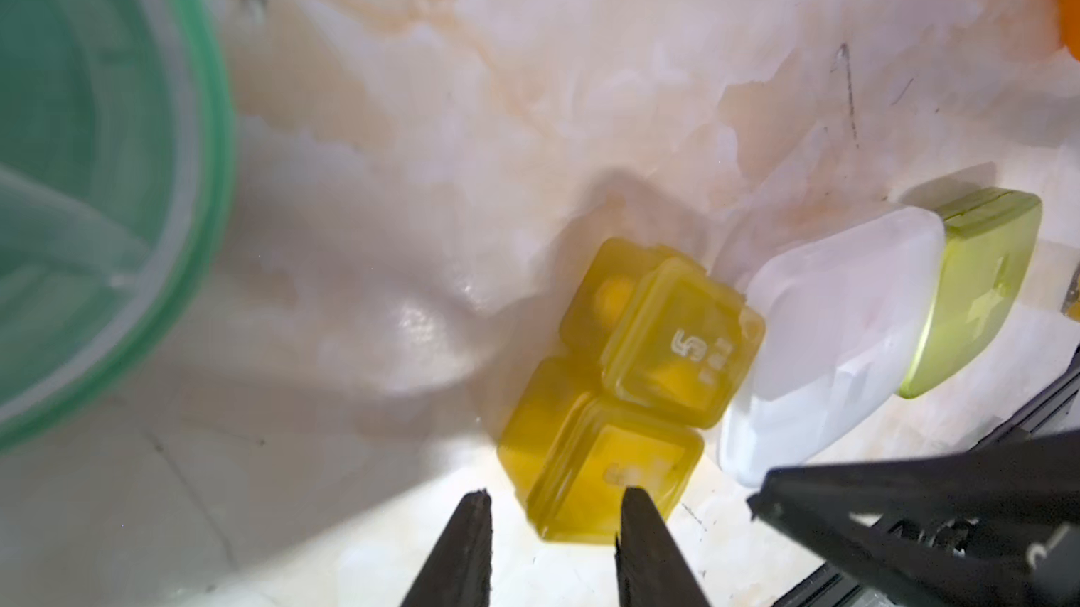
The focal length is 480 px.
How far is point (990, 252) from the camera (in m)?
0.187
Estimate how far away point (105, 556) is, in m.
0.074
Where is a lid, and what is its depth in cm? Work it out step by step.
Pixel: (992, 222)
Edge pixels: (955, 372), (994, 188)
Size in the image = sqrt((994 - 955)^2 + (372 - 188)^2) = 188 px
True size: about 7.6 cm
Depth = focal length * true size / size in the image = 480 * 7.6 / 188 = 19.4 cm
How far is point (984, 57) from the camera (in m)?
0.181
